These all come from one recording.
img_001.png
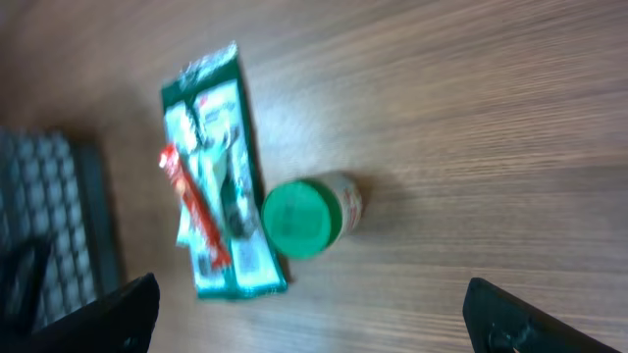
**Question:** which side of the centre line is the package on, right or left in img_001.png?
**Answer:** Left.

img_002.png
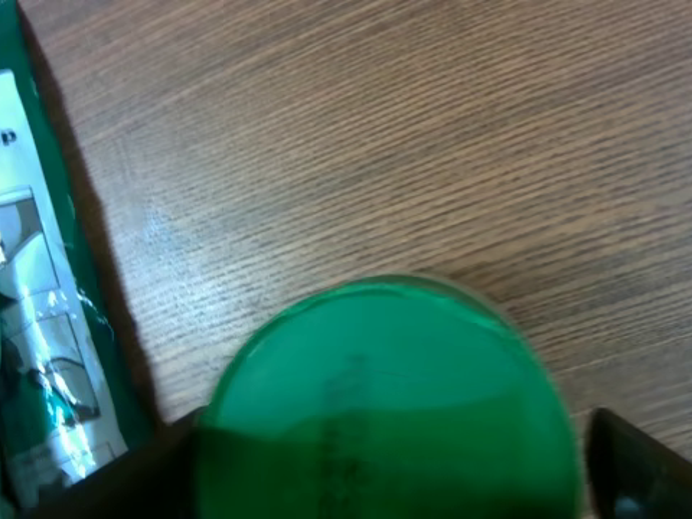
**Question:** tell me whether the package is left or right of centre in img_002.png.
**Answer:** Left.

